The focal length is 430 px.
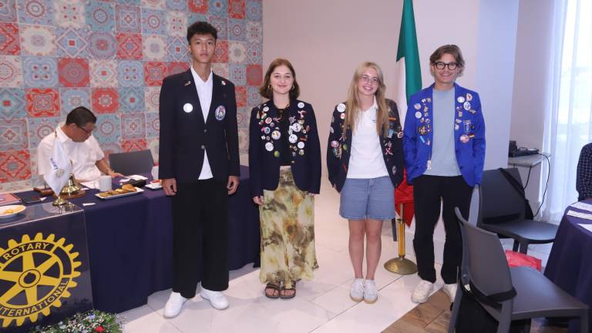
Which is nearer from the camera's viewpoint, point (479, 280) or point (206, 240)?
point (479, 280)

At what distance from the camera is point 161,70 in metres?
5.78

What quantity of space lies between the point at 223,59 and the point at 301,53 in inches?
48.1

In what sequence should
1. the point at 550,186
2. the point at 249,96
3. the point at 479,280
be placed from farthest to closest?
the point at 249,96, the point at 550,186, the point at 479,280

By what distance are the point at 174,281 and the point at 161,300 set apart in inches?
11.2

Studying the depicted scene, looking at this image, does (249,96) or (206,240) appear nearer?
(206,240)

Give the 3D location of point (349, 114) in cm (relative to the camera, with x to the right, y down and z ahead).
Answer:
(32, -31, 256)

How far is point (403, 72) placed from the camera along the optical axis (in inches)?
134

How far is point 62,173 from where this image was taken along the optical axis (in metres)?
2.45

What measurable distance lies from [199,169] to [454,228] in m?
1.61

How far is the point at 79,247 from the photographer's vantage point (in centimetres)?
228

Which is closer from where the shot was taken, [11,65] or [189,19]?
[11,65]

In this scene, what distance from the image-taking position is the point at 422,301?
110 inches

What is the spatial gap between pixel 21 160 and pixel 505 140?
16.3 feet

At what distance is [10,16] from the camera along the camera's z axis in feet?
14.6

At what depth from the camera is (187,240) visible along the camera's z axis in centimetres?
256

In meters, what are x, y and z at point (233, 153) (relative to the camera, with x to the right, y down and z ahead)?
(-0.39, -0.08, 2.65)

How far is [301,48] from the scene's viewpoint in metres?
6.65

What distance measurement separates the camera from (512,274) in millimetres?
2104

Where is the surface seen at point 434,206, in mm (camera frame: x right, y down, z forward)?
(868, 249, 2674)

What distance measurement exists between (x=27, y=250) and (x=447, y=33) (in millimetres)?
3129

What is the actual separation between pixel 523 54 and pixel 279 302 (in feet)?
11.5

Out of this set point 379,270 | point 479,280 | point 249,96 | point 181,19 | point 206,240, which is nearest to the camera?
point 479,280
